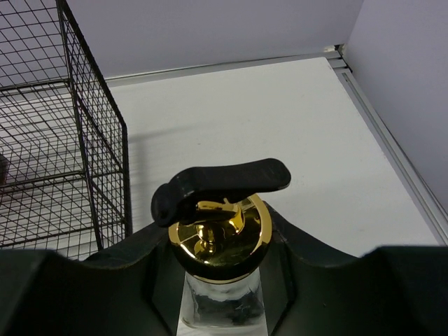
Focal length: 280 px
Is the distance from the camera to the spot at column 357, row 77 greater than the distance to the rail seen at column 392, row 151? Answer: Yes.
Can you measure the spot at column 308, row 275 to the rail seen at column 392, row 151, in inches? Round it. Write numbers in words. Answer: Eighteen inches.
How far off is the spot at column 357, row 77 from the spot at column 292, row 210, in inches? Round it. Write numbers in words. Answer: Fourteen inches.
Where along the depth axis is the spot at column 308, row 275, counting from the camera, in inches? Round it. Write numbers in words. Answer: Two inches.
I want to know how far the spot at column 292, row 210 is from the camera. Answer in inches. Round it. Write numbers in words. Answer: Fifteen inches.
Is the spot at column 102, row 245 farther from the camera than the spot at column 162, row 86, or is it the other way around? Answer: The spot at column 162, row 86.
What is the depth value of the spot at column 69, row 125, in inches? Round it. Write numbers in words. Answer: Eighteen inches.
